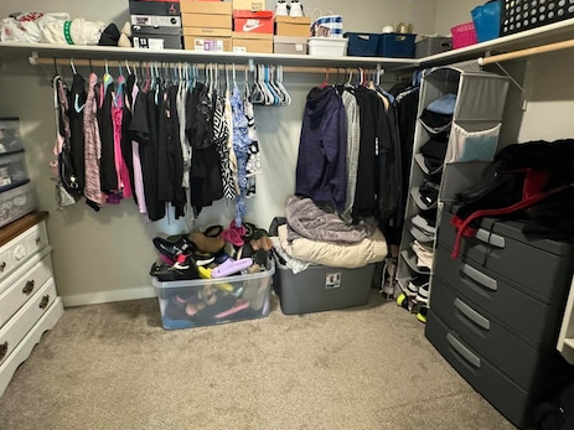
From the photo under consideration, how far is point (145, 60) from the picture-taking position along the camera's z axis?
73.2 inches

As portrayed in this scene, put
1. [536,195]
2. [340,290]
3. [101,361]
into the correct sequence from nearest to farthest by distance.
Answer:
[536,195]
[101,361]
[340,290]

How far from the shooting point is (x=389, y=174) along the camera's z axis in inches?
78.7

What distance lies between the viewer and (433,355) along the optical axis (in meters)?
1.91

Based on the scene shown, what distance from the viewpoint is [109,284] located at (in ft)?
7.59

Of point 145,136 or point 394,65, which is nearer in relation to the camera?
point 145,136

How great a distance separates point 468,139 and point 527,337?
981mm

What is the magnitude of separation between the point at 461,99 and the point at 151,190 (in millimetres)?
1785

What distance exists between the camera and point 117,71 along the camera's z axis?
1.92 m

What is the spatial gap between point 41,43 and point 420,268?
258cm

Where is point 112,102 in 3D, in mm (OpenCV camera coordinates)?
(-978, -636, 1686)

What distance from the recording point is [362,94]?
1.92 m

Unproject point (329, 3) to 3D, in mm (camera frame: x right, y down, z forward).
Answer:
(295, -1500, 2102)

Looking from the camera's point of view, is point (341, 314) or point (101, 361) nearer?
point (101, 361)

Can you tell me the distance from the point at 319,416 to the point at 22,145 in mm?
2297

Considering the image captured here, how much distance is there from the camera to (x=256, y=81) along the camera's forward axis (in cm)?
195

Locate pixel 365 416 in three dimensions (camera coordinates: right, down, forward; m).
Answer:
(0.36, 0.92, 1.54)

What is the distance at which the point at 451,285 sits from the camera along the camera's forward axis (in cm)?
177

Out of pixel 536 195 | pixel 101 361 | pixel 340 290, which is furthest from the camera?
pixel 340 290

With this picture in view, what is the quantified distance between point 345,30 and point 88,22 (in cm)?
164

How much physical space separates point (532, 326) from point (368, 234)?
98 cm

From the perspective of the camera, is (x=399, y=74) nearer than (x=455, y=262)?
No

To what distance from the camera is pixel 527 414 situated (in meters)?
1.47
